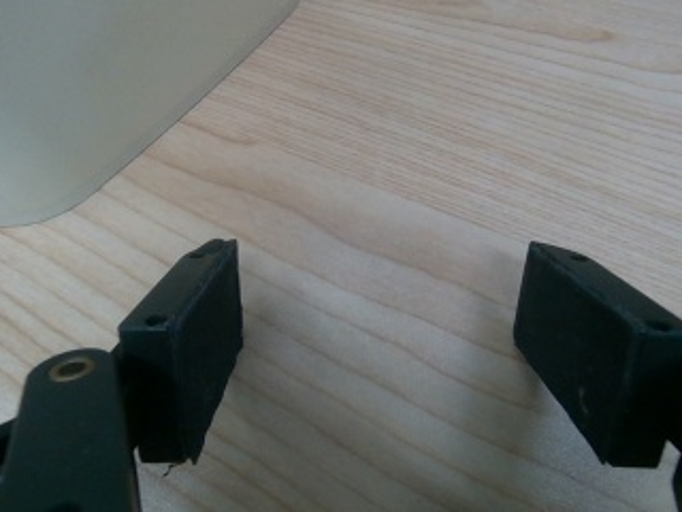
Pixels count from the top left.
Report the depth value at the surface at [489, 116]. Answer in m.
0.141 metres.
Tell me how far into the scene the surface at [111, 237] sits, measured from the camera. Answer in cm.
11.9 centimetres.
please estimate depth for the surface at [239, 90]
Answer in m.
0.146 metres.
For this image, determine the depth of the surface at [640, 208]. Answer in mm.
124 millimetres.
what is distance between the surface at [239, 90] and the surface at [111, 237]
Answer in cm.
6.1 centimetres.
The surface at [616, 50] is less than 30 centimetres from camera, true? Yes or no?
Yes.
